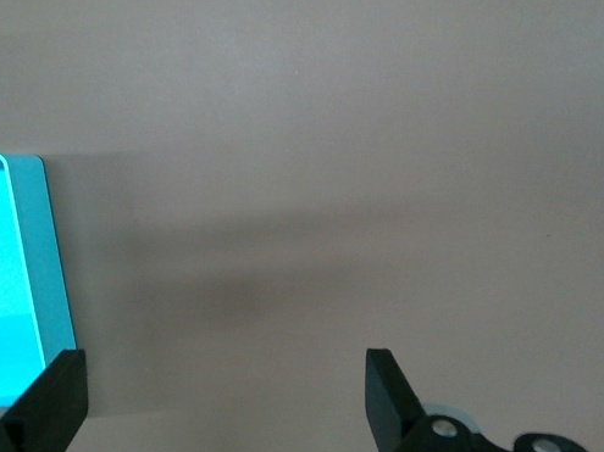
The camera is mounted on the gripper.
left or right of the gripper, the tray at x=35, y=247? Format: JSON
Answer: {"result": "left"}
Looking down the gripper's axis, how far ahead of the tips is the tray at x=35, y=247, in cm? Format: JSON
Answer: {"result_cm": 33.4}
